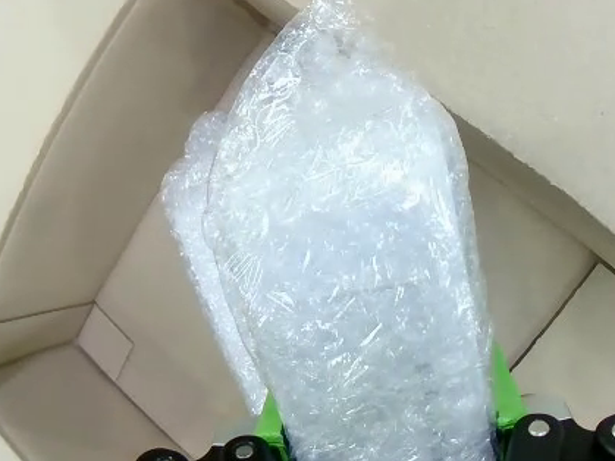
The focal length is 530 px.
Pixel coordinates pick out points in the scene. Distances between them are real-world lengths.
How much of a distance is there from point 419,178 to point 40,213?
20.5 cm

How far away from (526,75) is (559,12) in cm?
2.4

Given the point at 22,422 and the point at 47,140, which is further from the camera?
the point at 22,422

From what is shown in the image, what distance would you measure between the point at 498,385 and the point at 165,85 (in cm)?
20.2

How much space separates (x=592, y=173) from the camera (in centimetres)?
14.7

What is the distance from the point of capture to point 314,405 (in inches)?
4.35

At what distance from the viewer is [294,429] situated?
0.113 m

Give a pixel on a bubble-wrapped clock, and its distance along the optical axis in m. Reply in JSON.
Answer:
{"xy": [341, 247], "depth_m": 0.100}

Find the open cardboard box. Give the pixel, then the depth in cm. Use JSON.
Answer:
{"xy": [77, 159], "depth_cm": 23.2}

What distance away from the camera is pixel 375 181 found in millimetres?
96

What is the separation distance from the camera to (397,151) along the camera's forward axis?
0.310 ft

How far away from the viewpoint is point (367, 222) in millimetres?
98

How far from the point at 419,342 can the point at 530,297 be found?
170mm

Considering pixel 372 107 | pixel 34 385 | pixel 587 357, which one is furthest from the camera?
pixel 34 385

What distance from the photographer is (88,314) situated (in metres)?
0.334

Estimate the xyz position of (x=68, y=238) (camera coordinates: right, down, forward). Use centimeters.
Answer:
(-12.8, 0.5, 26.5)

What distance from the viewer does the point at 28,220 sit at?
23.1 cm

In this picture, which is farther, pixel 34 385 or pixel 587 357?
pixel 34 385

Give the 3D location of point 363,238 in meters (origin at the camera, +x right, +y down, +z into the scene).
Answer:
(0.010, 0.002, 0.099)
